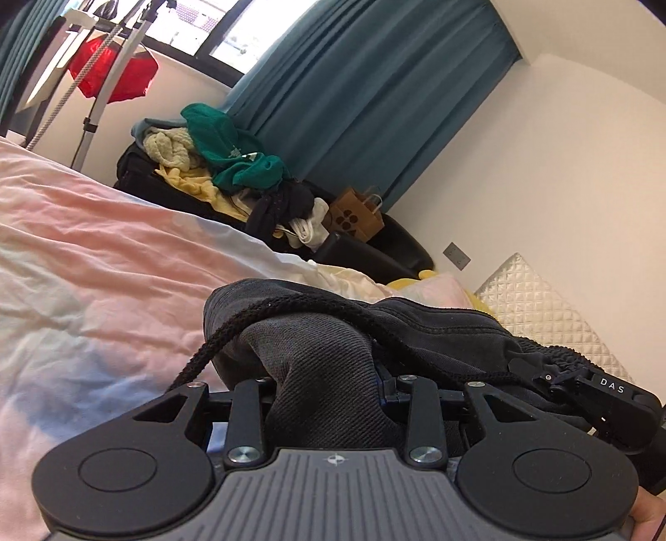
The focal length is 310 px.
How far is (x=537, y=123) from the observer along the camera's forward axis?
143.1 centimetres

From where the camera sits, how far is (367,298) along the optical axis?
84.1 cm

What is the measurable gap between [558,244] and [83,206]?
1.73 m

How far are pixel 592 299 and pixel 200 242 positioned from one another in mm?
1487

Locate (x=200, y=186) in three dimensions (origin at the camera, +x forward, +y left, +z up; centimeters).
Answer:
(111.3, 55.2, 41.6)

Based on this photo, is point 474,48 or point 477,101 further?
point 477,101

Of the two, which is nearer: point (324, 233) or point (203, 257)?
point (203, 257)

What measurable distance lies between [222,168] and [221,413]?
134.9cm

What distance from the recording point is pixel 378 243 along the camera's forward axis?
73.89 inches

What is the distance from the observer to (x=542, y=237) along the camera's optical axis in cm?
131.2

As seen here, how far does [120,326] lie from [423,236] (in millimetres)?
1825

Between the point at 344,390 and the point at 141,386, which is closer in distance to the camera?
the point at 344,390

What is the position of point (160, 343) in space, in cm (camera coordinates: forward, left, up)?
(33.2, 21.6, -6.5)

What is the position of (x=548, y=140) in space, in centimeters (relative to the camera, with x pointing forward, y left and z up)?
(136.1, -124.0, 88.3)

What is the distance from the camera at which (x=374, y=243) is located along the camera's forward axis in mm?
1885

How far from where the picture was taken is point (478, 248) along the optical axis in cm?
159.2

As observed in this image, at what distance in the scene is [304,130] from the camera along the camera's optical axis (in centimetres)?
154.5

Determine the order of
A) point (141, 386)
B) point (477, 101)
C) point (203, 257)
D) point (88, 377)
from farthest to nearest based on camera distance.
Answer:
point (477, 101) → point (203, 257) → point (141, 386) → point (88, 377)

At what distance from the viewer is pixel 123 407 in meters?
0.24

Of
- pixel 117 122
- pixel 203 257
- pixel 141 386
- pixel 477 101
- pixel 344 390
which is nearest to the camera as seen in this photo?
pixel 344 390

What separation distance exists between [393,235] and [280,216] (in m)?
0.84

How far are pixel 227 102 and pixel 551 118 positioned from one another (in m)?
1.87

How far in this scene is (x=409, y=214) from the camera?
2.04 metres
